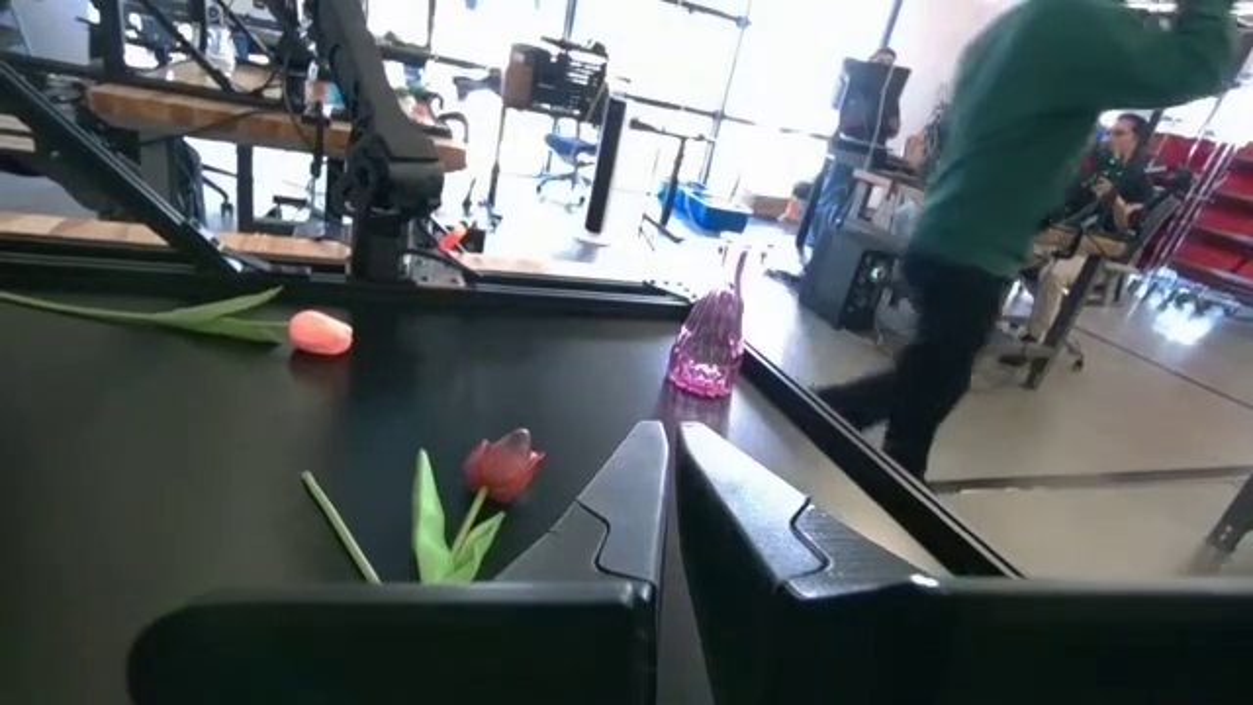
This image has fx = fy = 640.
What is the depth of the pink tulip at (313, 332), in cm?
49.1
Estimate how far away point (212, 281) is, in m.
0.570
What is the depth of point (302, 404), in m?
0.447
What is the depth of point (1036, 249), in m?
2.952
